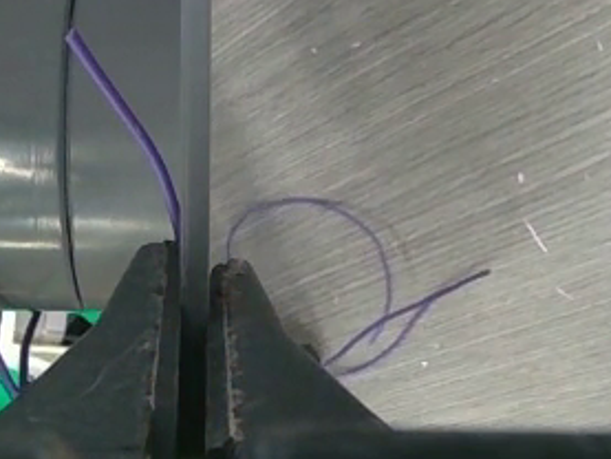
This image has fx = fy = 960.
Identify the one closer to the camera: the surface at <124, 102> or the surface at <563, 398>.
That's the surface at <124, 102>.
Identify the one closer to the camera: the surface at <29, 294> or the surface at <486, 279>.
That's the surface at <29, 294>.
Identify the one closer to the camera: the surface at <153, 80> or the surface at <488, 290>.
That's the surface at <153, 80>.
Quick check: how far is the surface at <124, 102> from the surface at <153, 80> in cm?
Estimated: 0.6 cm.
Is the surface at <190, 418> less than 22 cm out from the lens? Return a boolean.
True
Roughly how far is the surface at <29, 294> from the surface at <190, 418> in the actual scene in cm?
Somewhere around 8.1 cm.
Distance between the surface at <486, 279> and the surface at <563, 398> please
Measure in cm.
Roughly 5.9 cm in a straight line.
